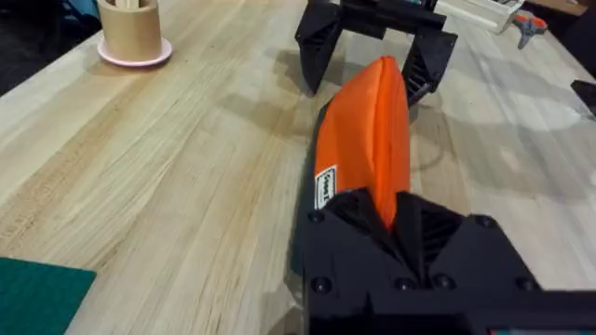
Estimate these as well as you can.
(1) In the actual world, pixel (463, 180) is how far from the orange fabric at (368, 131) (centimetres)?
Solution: approximately 19.6 centimetres
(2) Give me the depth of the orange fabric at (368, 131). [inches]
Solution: approximately 7.8 inches
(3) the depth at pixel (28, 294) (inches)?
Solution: approximately 7.8 inches
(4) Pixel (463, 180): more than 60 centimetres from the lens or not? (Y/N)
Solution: N
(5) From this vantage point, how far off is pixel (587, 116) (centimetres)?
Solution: approximately 49.2 centimetres
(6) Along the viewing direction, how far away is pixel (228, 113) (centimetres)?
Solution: approximately 35.5 centimetres
